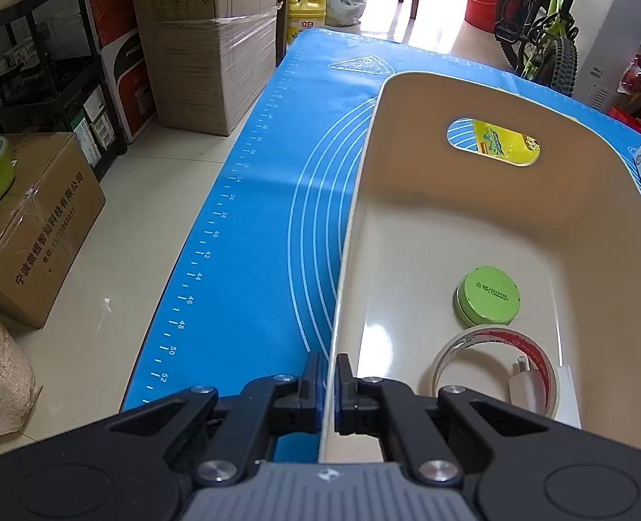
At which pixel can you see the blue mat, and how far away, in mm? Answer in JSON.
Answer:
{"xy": [248, 223], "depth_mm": 299}

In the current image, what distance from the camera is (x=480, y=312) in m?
0.25

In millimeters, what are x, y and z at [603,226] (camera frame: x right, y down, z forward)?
(218, -28, 231)

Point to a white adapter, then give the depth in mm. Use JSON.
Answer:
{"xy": [531, 385], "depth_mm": 202}

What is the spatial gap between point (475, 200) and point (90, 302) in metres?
0.77

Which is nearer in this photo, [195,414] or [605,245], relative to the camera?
[195,414]

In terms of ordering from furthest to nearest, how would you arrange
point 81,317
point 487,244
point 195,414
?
point 81,317
point 487,244
point 195,414

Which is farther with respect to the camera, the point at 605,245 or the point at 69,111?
the point at 69,111

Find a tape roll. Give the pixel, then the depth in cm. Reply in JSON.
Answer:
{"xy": [495, 360], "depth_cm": 23.8}

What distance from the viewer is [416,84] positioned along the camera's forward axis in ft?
0.77

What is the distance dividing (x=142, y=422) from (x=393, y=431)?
0.06m

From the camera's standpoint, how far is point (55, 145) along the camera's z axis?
2.187 feet

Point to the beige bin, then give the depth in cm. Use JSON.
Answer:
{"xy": [621, 264], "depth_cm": 20.8}

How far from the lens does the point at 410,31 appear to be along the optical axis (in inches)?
62.20

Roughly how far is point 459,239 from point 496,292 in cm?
6.2

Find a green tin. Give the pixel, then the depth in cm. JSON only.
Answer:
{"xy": [488, 294], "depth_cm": 25.3}

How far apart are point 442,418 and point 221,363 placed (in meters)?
0.18

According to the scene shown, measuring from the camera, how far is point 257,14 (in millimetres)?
885

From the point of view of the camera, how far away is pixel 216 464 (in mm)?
60

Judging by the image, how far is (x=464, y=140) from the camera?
0.38 m

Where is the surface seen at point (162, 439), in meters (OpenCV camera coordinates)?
(-0.032, 0.036, 0.065)

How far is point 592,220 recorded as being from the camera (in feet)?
0.80
